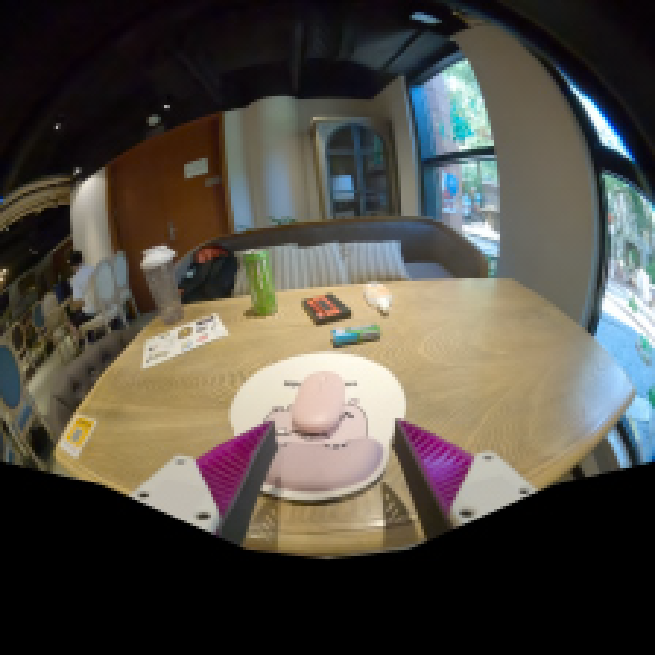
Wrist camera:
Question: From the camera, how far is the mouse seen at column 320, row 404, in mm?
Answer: 297 mm

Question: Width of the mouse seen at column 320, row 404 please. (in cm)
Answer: 5.7 cm

